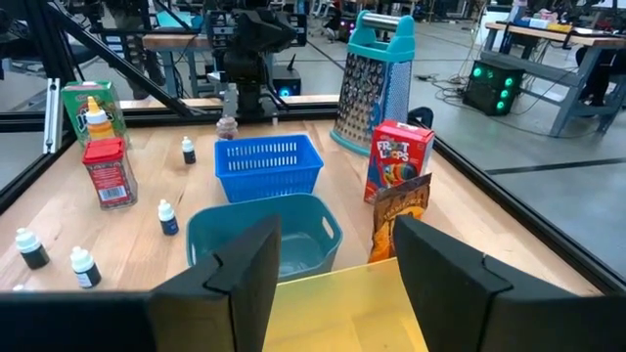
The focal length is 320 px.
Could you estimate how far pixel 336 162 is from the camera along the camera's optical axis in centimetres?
59.0

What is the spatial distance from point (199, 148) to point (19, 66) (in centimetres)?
277.3

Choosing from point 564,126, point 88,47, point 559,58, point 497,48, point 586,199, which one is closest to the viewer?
point 88,47

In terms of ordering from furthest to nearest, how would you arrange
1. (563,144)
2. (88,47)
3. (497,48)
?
(497,48) > (563,144) > (88,47)

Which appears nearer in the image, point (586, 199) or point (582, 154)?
point (586, 199)

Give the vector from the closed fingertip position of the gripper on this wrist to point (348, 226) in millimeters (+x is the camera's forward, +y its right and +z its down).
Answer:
(326, 41, 53)

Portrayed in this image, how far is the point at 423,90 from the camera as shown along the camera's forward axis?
13.068ft

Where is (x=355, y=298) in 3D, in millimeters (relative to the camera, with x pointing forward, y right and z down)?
(298, 42, 117)

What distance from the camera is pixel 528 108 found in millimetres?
3473

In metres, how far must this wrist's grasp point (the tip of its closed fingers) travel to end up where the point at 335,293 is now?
0.200

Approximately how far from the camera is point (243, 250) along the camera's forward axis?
0.250 ft

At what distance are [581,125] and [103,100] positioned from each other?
4.013 m

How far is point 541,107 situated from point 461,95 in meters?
0.855

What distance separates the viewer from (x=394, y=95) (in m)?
0.571

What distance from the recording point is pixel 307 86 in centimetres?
334.7

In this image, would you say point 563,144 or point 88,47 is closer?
point 88,47

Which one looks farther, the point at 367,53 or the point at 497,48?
the point at 497,48

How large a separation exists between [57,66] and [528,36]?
4019mm

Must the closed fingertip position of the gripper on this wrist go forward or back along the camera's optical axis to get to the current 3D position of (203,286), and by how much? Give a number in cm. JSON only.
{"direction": "back", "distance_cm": 4.9}

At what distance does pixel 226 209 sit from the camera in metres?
0.366

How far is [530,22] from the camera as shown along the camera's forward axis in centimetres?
302.2

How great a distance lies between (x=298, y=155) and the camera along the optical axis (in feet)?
1.812

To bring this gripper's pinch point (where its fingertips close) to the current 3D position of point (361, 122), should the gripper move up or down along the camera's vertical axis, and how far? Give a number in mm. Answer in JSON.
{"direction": "up", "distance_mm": 118}

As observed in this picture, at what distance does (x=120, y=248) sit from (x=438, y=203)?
0.443 metres

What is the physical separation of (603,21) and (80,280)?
12.452 ft

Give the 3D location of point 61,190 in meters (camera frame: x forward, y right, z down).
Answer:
(0.480, -0.381, 0.024)

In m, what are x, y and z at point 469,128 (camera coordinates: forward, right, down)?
(2.965, 1.490, -0.428)
